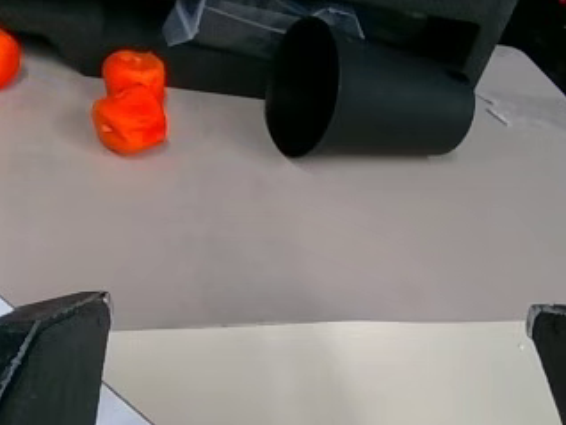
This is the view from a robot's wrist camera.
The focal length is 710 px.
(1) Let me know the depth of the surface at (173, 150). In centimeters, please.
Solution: 37.8
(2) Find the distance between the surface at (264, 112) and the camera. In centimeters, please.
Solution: 44.1
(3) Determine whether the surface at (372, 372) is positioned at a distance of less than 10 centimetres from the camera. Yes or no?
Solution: no
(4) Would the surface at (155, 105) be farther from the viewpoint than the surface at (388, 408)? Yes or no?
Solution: yes
